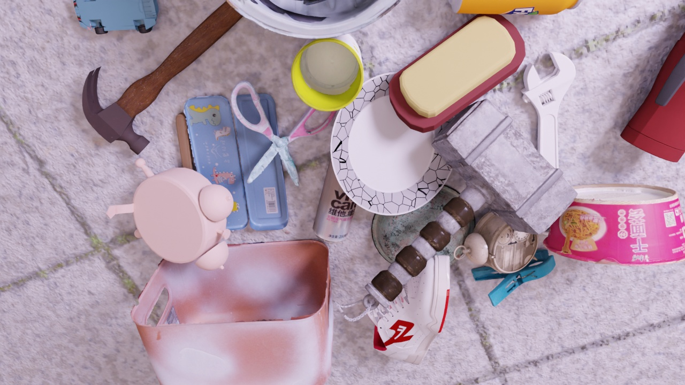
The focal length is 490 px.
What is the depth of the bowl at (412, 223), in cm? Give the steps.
Edge pixels: (371, 224), (474, 223)
Actual size ≈ 15.4 cm
Size in pixels = √((474 - 371)² + (224 - 223)²) = 103 px
Distance = focal length · actual size / size in pixels = 490 · 15.4 / 103 = 73.3 cm
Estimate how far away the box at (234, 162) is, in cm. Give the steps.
Edge pixels: (221, 96), (239, 229)
Actual size ≈ 19.4 cm
Size in pixels = √((239 - 221)² + (229 - 96)²) = 134 px
Distance = focal length · actual size / size in pixels = 490 · 19.4 / 134 = 70.9 cm
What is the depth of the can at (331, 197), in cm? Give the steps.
Edge pixels: (331, 165), (314, 233)
Actual size ≈ 10.0 cm
Size in pixels = √((331 - 314)² + (233 - 165)²) = 70 px
Distance = focal length · actual size / size in pixels = 490 · 10.0 / 70 = 70.0 cm
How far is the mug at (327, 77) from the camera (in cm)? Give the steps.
Edge pixels: (327, 38), (327, 111)
Actual size ≈ 8.9 cm
Size in pixels = 111 - 38 = 73 px
Distance = focal length · actual size / size in pixels = 490 · 8.9 / 73 = 59.7 cm
